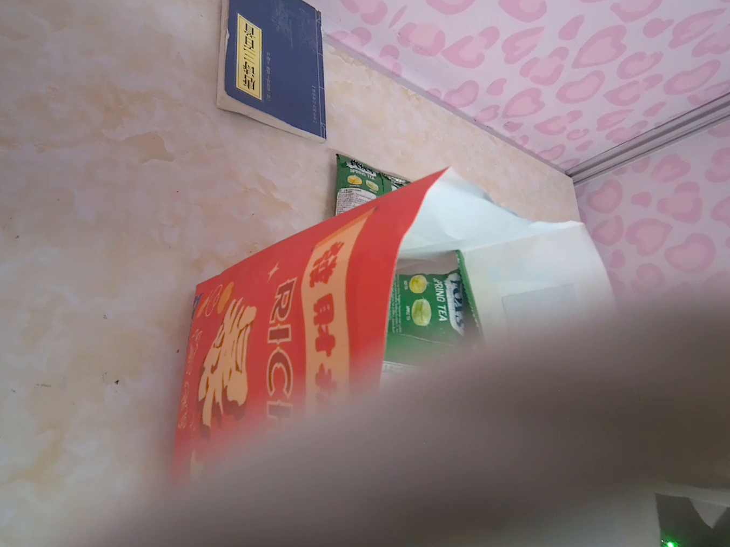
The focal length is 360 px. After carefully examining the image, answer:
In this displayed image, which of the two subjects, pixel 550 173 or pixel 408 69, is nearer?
pixel 408 69

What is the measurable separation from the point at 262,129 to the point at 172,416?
0.935ft

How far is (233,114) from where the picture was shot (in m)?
0.384

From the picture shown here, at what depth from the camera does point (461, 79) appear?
0.614 m

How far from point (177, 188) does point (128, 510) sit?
248 mm

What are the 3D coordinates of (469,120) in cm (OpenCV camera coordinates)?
(19.6, -27.2, 69.0)

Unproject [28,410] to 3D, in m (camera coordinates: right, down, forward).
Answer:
(-0.233, 0.088, 0.241)

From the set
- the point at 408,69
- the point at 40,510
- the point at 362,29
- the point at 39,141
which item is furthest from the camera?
the point at 408,69

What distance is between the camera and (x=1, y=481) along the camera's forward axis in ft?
0.742

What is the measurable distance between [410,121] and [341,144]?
0.151m

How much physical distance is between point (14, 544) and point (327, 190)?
378 millimetres

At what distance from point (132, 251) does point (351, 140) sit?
0.957 ft

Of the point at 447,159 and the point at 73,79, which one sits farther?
the point at 447,159

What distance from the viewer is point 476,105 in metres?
0.672

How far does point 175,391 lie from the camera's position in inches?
11.61

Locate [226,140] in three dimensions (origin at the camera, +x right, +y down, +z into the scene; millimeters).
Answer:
(-145, -130, 371)

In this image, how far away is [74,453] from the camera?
0.821 ft

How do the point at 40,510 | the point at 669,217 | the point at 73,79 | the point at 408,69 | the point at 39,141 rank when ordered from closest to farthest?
the point at 40,510 → the point at 39,141 → the point at 73,79 → the point at 408,69 → the point at 669,217

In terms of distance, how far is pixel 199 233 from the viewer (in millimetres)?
335

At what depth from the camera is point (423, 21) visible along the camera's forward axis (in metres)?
0.515

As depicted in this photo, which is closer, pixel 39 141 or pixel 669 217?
pixel 39 141

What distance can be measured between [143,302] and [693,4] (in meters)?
0.772

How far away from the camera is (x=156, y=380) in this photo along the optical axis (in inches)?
11.39
